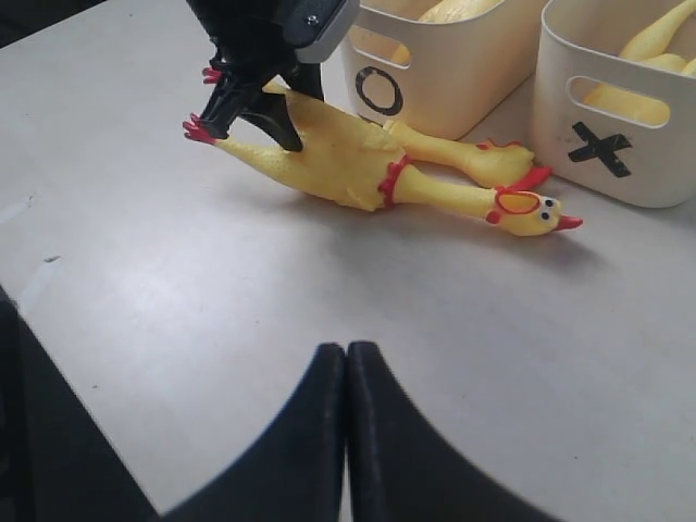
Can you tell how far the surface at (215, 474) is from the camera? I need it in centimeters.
37.7

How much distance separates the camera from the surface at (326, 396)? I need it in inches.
3.6

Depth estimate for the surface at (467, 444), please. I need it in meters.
0.371

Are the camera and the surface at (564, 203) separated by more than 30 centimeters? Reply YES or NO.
YES

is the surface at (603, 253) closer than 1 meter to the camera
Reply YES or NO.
YES

